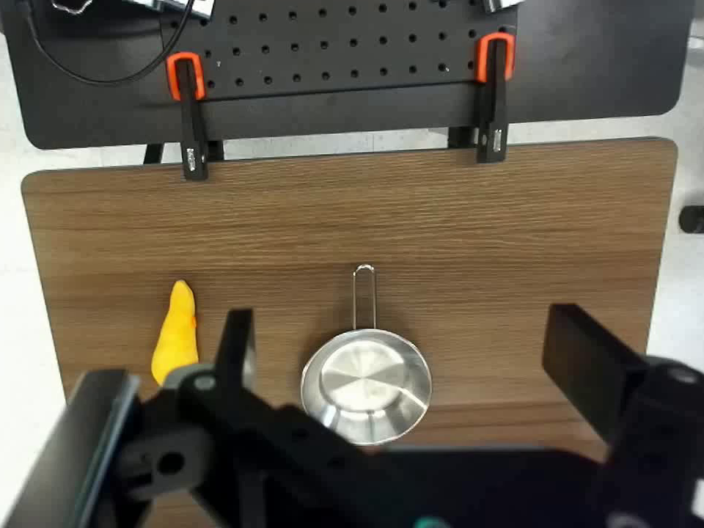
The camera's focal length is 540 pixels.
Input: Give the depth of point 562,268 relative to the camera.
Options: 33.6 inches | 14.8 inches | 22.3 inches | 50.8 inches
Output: 22.3 inches
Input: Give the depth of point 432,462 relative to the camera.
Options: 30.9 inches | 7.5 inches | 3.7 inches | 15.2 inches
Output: 3.7 inches
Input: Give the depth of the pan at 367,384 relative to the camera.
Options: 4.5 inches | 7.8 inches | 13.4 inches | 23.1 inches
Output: 23.1 inches
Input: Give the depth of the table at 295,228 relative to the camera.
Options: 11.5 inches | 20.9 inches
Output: 20.9 inches
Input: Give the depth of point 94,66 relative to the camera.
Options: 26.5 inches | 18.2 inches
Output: 18.2 inches
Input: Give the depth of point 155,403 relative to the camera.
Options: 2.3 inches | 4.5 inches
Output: 4.5 inches
